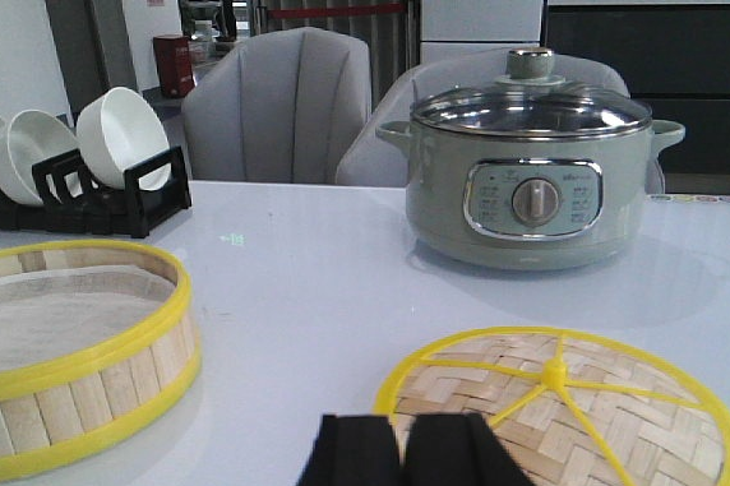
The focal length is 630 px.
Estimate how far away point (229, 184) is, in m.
0.911
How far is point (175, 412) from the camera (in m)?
0.426
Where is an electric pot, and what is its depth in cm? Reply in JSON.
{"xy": [528, 162], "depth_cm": 54.1}
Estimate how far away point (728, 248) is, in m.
0.676
